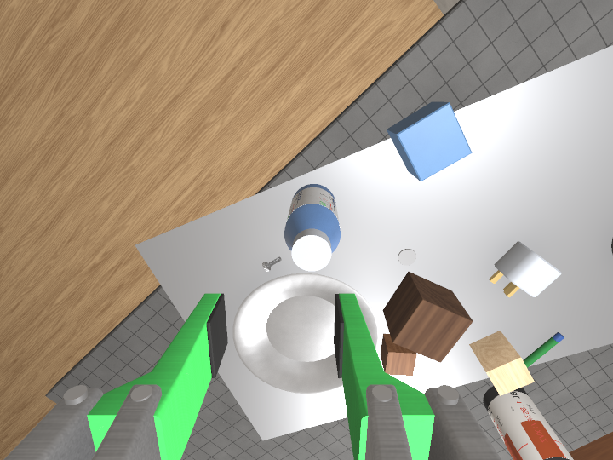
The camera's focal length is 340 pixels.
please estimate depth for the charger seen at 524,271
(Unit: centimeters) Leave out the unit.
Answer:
34.3
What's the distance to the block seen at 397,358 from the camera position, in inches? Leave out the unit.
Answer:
15.6
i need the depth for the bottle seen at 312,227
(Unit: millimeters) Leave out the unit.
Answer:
264
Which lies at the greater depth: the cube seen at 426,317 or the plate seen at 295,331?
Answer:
plate
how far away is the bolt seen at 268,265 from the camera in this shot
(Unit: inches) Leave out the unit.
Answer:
15.2
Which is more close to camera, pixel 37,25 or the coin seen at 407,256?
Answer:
coin seen at 407,256
